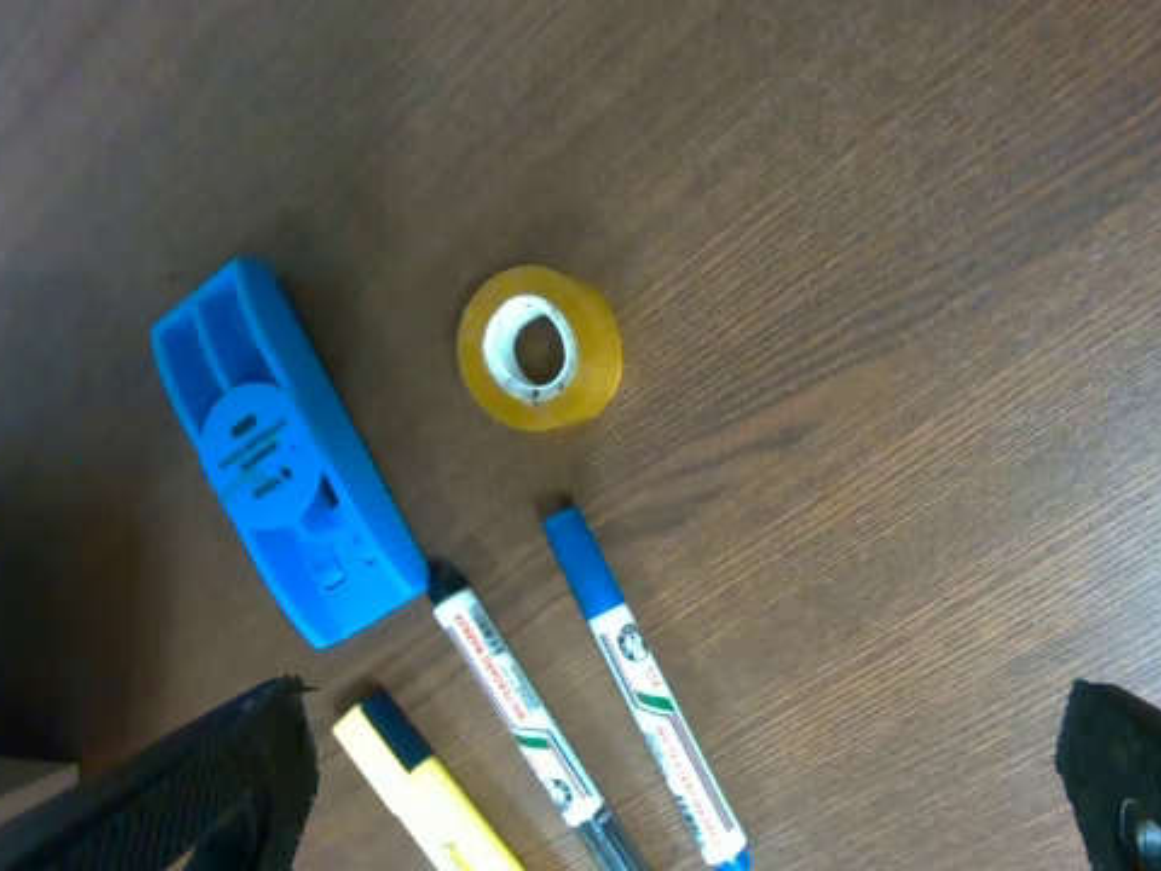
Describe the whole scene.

A few stationery items are spread out on a dark wood-grain surface, most of them toward the left and bottom of the view. The right side of the surface is mostly clear. Black gripper fingers show at the lower left and lower right edges.

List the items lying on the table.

Blue plastic holder, tape roll, two whiteboard markers, yellow item with a dark end

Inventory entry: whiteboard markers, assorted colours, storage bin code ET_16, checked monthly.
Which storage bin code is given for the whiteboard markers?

The storage bin code is ET_16.

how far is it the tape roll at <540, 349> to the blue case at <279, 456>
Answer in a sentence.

distance from the tape roll at <540, 349> to the blue case at <279, 456> is roughly 104 millimetres

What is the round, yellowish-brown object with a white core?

It is a roll of adhesive tape.

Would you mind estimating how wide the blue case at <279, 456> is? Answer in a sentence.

The estimated width of the blue case at <279, 456> is 57 millimetres.

